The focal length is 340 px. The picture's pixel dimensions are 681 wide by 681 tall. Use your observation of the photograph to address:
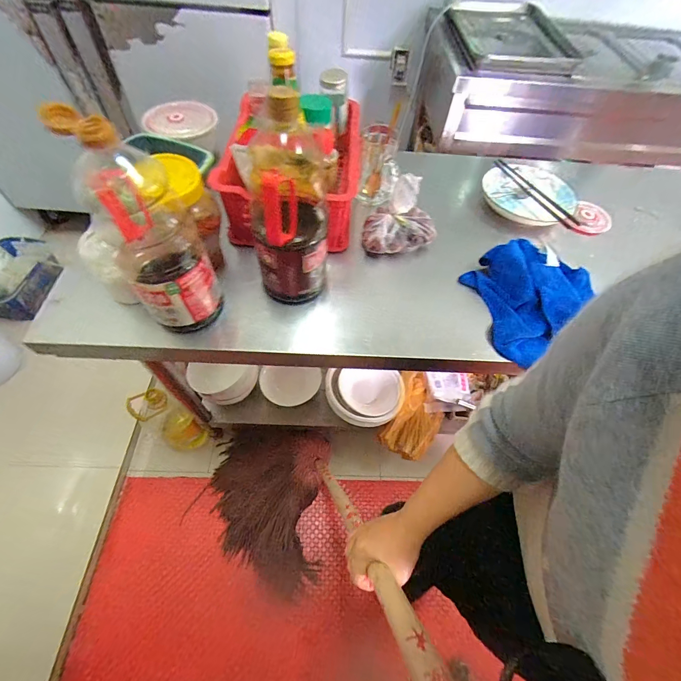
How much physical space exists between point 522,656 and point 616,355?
657 millimetres

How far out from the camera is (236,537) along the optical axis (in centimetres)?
107.1

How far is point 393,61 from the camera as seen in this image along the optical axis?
62.04 inches

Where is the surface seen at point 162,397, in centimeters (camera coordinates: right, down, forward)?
(-51.4, 16.4, 97.2)

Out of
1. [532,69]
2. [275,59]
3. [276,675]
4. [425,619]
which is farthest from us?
[532,69]

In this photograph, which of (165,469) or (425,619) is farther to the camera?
(165,469)

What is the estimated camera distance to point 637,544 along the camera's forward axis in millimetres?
178

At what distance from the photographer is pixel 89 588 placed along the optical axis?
1002 mm

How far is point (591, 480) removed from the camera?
0.191 m

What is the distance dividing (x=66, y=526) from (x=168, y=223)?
1422 millimetres

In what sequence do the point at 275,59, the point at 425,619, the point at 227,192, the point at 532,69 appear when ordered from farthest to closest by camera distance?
the point at 532,69 > the point at 425,619 > the point at 227,192 > the point at 275,59

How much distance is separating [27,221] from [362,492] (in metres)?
1.849

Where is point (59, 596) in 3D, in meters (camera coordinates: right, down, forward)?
(-0.945, 0.860, 1.131)

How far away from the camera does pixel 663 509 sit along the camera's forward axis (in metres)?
0.169

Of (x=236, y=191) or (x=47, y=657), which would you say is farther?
(x=47, y=657)

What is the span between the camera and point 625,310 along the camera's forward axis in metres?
0.182

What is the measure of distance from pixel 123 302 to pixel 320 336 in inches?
13.11

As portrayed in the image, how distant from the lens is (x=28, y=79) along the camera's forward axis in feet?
3.505

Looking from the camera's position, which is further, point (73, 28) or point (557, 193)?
point (73, 28)

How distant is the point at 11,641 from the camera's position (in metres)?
1.020

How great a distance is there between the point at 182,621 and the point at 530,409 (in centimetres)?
119.0

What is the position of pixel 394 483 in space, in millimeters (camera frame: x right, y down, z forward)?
(194, 509, 1202)

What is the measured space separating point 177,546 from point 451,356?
107.3cm
